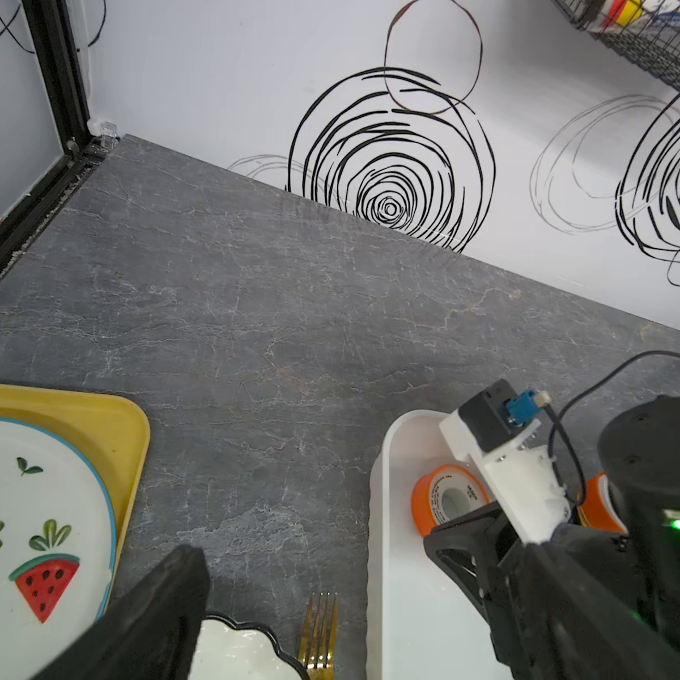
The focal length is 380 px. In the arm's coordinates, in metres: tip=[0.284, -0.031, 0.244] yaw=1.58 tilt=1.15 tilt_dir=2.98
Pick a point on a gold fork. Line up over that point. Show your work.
Gold fork: at (318, 629)
Going straight down, the gripper lands at: (248, 622)
Offset right in the image ~ 0.052 m
Offset up in the image ~ -0.003 m
Image right, in the arm's axes = (cos(yaw), sin(yaw)) = (cos(1.58), sin(1.58)) = (-0.009, 1.000)
Image up, in the arm's axes = (-sin(yaw), cos(yaw)) = (-1.000, -0.009)
Move = offset right * image right + offset up * image up = 0.052 * (-0.009, 1.000) + (-0.003) * (-1.000, -0.009) = (0.003, 0.052) m
New position = tip + move = (0.284, -0.031) + (0.003, 0.052) = (0.287, 0.021) m
Length of the move = sqrt(0.003**2 + 0.052**2) = 0.052 m
Lined up to begin with (within 0.02 m)? 0.052 >= 0.02, so no
